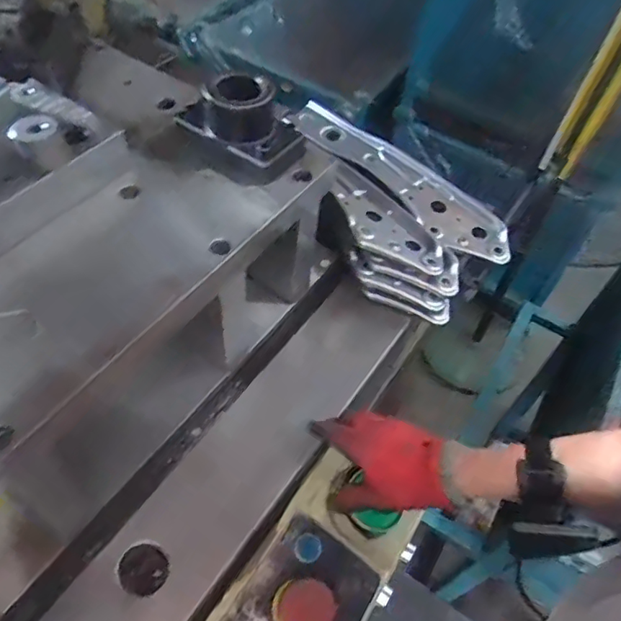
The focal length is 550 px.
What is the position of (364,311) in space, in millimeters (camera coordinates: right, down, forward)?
(83, 2, 831)

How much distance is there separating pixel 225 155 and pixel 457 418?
1762 millimetres

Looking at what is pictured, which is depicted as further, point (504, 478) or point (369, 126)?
point (369, 126)

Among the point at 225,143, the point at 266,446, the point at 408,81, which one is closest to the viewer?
the point at 225,143

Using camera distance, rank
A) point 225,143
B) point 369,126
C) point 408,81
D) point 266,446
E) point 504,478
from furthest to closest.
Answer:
point 369,126, point 408,81, point 266,446, point 225,143, point 504,478

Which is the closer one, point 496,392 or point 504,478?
point 504,478

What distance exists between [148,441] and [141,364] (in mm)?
84

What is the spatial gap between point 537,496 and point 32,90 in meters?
0.62

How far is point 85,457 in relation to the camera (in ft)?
1.83

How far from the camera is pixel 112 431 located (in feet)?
1.89

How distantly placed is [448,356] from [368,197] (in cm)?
127.3

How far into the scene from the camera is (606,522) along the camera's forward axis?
0.46 metres

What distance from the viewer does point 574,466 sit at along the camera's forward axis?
466mm

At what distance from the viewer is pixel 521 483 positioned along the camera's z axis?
18.59 inches

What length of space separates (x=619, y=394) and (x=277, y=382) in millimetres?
999

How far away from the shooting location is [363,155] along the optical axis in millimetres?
923

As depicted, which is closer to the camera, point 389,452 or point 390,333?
point 389,452

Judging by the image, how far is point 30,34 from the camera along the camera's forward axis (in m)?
0.60

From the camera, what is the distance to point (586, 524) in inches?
18.31

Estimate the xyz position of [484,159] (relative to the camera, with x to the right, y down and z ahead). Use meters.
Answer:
(0.606, -0.525, 1.907)

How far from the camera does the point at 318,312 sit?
804 millimetres

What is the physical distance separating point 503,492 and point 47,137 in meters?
0.51

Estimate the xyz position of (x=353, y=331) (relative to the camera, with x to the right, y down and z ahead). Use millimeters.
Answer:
(65, 31, 830)
